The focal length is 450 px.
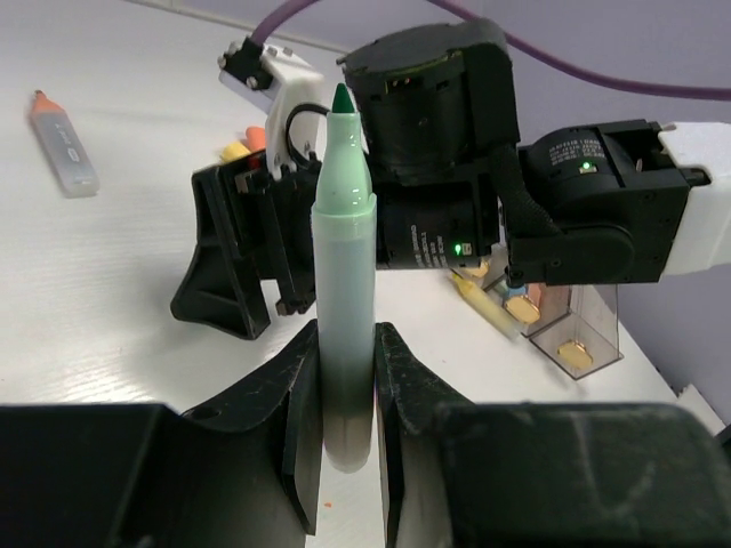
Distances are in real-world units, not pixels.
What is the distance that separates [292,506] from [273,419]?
0.042ft

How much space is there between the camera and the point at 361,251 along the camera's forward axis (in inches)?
3.85

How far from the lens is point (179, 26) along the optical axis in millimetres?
514

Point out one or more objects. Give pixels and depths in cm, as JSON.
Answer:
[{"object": "tray", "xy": [571, 331], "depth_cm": 49.8}, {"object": "yellow pen", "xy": [480, 300], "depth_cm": 50.3}, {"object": "green pen", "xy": [344, 251], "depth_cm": 9.6}]

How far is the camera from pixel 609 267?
7.92 inches

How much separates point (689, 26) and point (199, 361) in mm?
770

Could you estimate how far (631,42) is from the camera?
0.675 metres

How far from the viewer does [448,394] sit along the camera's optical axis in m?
0.083

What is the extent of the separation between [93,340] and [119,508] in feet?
0.949

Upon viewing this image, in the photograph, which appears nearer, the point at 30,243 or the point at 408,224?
the point at 408,224

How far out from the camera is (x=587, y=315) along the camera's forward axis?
1.663 feet

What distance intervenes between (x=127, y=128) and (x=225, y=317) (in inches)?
8.57

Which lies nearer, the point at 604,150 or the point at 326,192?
the point at 326,192

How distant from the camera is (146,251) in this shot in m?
0.328

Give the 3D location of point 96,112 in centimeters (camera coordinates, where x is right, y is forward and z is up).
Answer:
(-23.1, 37.5, 14.3)

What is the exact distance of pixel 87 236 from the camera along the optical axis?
310 mm

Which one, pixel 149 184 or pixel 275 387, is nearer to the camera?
pixel 275 387

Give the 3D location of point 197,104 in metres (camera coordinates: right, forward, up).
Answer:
(-0.174, 0.450, 0.179)
